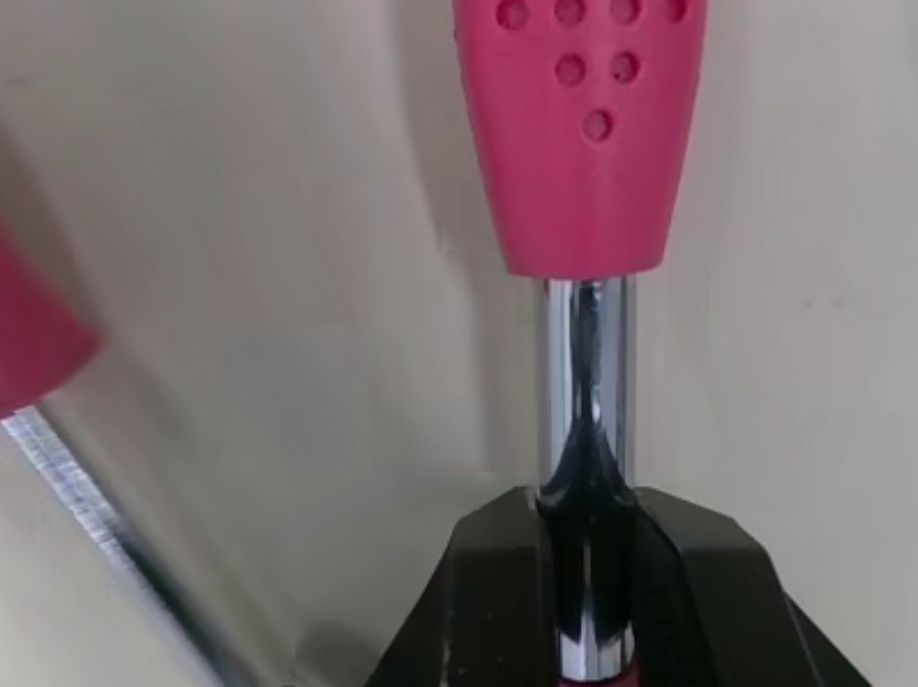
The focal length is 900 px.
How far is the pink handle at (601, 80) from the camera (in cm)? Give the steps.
Physical span ≈ 1.9 cm
Edge pixels: (467, 80), (695, 80)
Span in the image = 695 − 467 = 228 px
Distance = focal length × physical span ÷ span in the image = 900 × 1.9 ÷ 228 = 7.5 cm
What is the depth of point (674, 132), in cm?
7.7
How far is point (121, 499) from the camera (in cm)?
9.8
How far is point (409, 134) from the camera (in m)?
0.086
